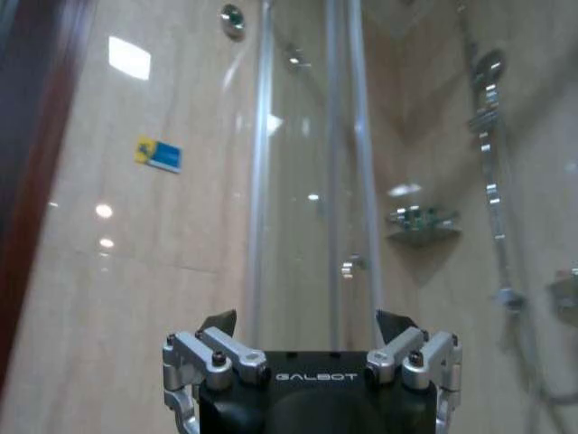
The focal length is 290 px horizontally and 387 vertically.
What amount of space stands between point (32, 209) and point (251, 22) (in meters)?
0.918

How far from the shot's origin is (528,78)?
109.3 cm

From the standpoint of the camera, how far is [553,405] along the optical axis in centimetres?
89.0

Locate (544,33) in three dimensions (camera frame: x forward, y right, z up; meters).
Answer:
(1.078, 0.912, 0.506)

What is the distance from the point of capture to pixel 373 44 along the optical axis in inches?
62.74

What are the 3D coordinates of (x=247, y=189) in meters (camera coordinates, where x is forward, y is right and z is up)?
(1.057, -0.162, 0.082)

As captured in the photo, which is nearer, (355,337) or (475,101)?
(355,337)

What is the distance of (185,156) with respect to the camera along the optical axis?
0.972 meters

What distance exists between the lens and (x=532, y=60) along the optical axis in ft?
3.588

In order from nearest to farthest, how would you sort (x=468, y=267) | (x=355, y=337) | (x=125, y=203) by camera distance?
(x=355, y=337) < (x=125, y=203) < (x=468, y=267)

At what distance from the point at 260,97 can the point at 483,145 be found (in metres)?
0.904

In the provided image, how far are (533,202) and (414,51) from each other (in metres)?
0.847

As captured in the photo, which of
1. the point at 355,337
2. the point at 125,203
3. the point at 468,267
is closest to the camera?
the point at 355,337

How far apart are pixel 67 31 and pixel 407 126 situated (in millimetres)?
1412

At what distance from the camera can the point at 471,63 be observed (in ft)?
4.197

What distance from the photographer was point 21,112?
0.829 metres

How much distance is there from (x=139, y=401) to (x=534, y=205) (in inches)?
51.83

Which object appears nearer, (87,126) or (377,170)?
(87,126)

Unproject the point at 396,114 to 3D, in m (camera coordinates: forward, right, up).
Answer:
(1.547, 0.543, 0.414)

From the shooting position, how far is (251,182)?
3.500 ft

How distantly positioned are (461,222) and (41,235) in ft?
4.610

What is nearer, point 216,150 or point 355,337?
point 355,337

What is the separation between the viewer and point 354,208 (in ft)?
2.112
